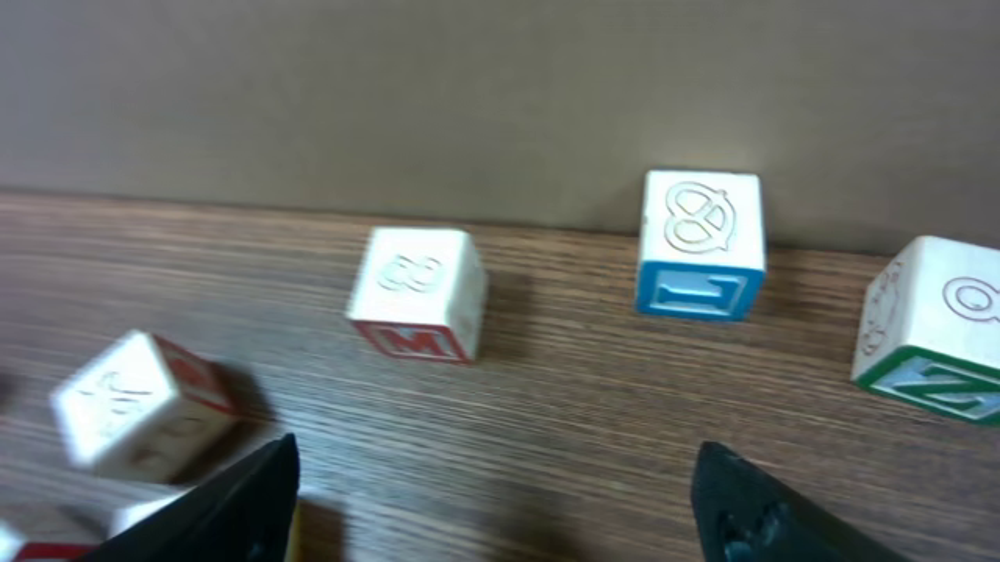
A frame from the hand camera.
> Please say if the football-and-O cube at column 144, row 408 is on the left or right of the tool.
left
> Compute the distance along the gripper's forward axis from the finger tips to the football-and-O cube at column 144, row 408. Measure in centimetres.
3.9
